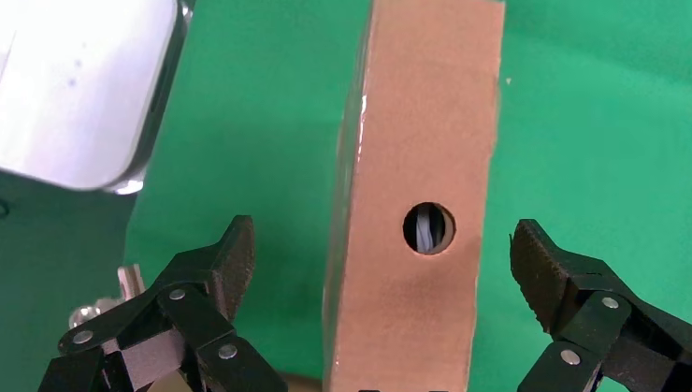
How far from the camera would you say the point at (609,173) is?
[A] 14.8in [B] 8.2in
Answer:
[A] 14.8in
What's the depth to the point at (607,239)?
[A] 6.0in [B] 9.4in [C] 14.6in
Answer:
[C] 14.6in
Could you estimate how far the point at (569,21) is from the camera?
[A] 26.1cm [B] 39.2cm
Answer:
[B] 39.2cm
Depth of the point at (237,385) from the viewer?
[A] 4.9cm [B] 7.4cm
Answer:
[B] 7.4cm
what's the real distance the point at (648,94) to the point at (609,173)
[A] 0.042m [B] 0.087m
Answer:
[B] 0.087m
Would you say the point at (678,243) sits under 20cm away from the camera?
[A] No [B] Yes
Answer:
[A] No
